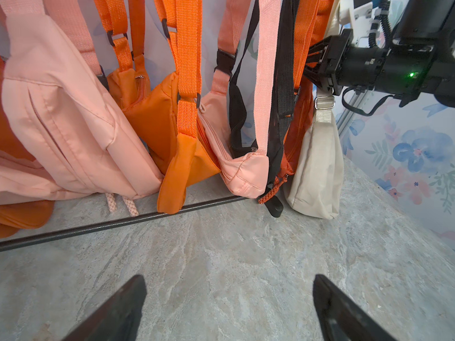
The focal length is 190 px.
1. Align with the orange strap located at 111,12: left or right? Answer in a sentence.
Horizontally, the orange strap located at 111,12 is offset from the gripper to the left.
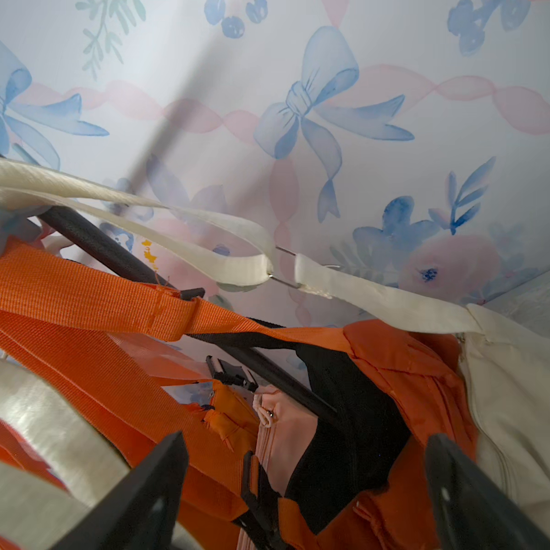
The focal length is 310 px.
2. Align with the light blue hook located at 4,222: left or right? Answer in a sentence.
Horizontally, the light blue hook located at 4,222 is offset from the gripper to the left.
